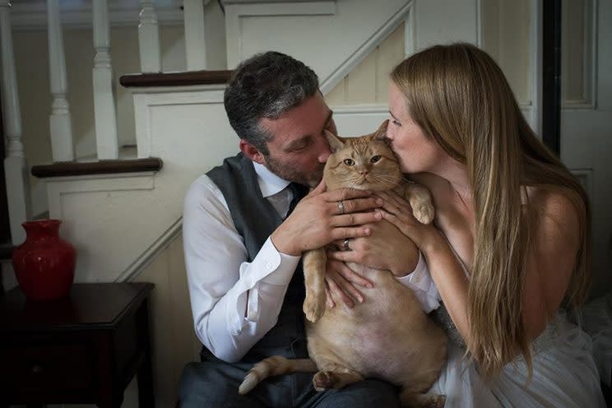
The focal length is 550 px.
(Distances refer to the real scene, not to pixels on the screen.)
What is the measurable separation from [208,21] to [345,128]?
27.4 inches

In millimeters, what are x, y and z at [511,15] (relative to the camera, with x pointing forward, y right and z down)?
(1900, 706, -649)

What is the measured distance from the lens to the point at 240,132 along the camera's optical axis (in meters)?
1.48

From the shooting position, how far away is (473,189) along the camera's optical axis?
1.25 meters

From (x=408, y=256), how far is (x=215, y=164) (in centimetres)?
75

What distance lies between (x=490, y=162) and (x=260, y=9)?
94 cm

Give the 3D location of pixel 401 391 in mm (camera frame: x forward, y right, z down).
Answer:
(1340, 230, 454)

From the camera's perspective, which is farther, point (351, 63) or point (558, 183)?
point (351, 63)

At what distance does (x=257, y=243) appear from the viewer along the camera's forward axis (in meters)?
1.43

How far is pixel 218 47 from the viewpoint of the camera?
6.93 feet

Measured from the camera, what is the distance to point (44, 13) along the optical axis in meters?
2.20

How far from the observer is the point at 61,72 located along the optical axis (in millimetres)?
1736

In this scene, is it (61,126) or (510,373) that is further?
(61,126)

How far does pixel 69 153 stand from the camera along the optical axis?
1.75 m

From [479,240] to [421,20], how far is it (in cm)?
89

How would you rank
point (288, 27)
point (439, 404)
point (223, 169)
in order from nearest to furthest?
1. point (439, 404)
2. point (223, 169)
3. point (288, 27)

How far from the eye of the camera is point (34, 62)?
2.24 meters

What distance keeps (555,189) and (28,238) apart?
1.43 m

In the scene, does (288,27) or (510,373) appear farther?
(288,27)

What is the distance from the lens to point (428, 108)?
4.00 feet

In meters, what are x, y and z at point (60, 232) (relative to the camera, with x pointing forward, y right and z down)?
(1.73, -0.77, 0.09)

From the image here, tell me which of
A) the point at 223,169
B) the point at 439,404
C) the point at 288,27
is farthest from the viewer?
the point at 288,27

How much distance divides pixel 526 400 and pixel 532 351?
0.17 meters
